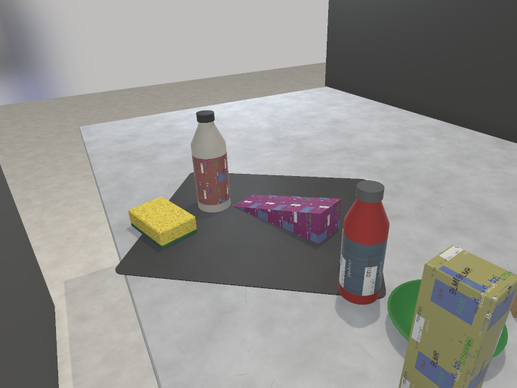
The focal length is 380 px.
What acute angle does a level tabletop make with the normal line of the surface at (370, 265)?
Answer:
0 deg
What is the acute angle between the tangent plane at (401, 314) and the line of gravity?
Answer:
57 deg
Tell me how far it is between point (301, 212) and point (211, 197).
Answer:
6.9 in
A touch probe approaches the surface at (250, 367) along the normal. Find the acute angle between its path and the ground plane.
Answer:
90 deg
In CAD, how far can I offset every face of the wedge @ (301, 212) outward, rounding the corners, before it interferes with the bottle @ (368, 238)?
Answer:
3.3 in
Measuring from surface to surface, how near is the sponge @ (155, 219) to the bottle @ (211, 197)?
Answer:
1.9 in
